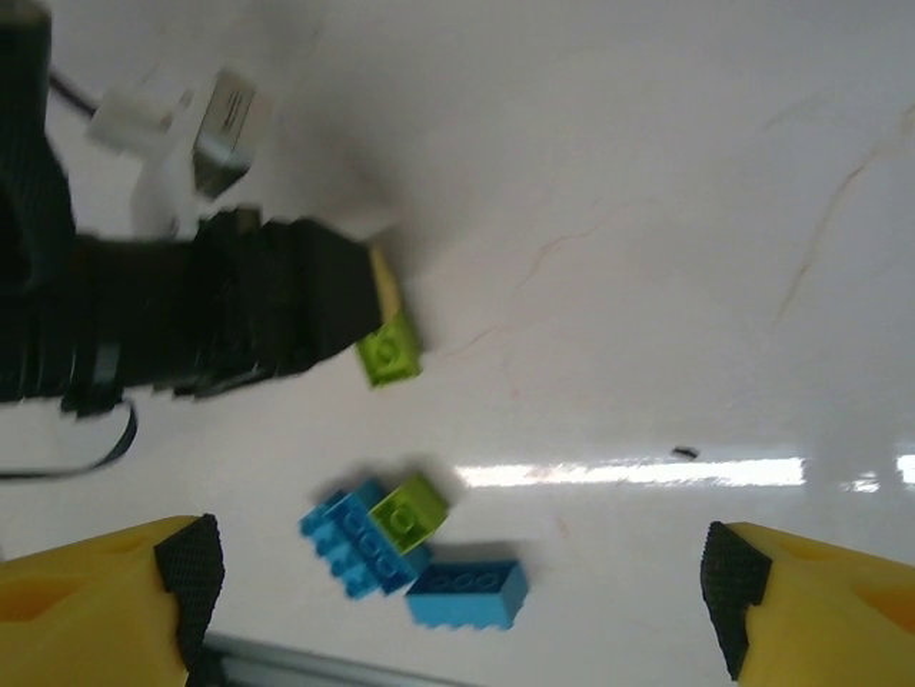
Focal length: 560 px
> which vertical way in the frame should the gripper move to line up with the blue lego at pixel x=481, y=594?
down
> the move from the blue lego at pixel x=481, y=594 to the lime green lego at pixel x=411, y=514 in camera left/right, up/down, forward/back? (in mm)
39 mm to the left, 37 mm up and 20 mm forward
